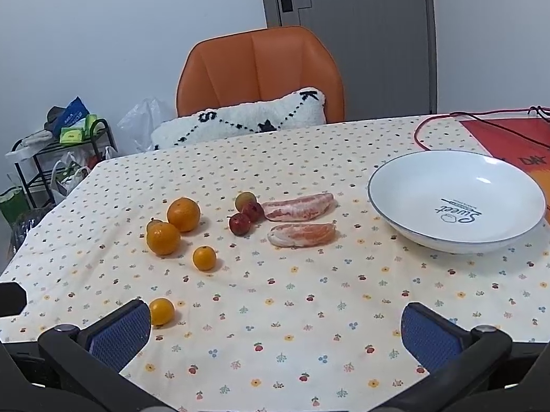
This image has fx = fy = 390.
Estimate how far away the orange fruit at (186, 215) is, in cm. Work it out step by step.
Real size ≈ 4.1 cm
Endpoints: (171, 203), (197, 225)
Size in pixels = √((197 - 171)² + (225 - 203)²) = 34 px
Distance from the camera = focal length × real size / size in pixels = 390 × 4.1 / 34 = 47.0 cm
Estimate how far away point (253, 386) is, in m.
0.28
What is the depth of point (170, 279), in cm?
39.6
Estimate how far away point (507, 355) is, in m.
0.07
